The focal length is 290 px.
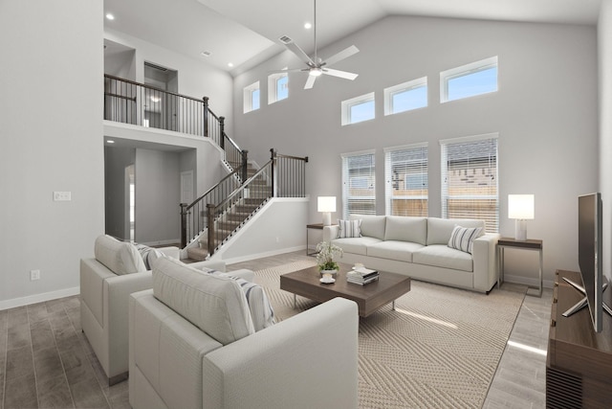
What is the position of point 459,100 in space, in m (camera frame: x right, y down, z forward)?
(2.60, -1.76, 4.92)

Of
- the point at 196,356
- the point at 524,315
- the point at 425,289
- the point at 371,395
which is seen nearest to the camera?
the point at 196,356

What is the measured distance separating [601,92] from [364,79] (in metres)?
3.88

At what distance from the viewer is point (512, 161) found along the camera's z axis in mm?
4414

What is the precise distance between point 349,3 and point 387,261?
15.6 ft

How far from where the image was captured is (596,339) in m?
1.50

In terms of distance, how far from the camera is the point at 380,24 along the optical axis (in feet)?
19.6

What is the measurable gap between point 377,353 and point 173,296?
5.81 feet

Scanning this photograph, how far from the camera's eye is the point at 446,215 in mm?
5156

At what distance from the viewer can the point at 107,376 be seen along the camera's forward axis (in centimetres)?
204

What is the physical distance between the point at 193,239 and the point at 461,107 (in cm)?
584

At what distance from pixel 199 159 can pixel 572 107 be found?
7.38 meters

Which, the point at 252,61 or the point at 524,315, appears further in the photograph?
the point at 252,61

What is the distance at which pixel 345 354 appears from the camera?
150cm

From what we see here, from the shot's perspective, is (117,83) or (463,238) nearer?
(463,238)

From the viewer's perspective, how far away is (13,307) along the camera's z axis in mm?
3506

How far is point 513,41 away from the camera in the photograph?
4371 mm

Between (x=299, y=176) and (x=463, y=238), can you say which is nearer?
(x=463, y=238)

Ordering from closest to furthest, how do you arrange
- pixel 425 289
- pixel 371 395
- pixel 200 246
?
pixel 371 395 < pixel 425 289 < pixel 200 246

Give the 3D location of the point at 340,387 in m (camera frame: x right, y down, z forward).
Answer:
(0.18, 0.92, 1.47)

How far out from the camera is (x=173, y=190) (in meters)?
8.45

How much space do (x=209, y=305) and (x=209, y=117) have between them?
8.65m

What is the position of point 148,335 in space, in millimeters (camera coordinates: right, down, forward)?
(-802, 668, 1481)
